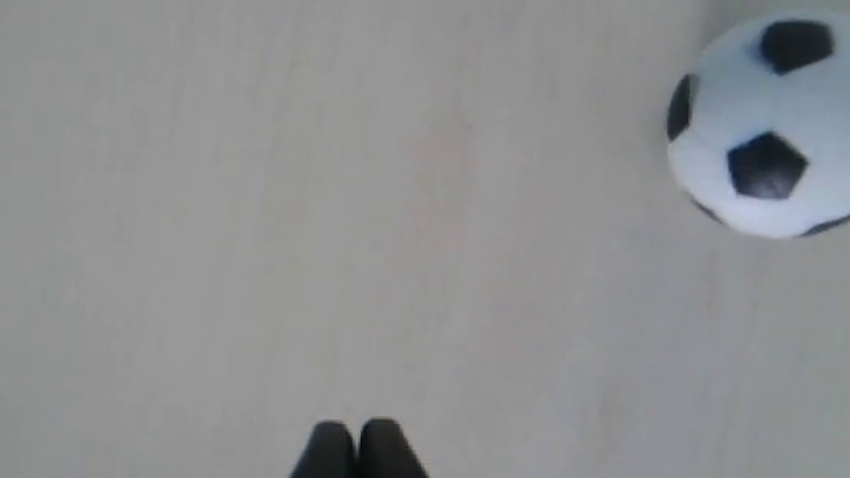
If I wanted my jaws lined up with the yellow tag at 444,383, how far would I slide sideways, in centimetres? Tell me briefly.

I can't answer that: there isn't a yellow tag in the photo.

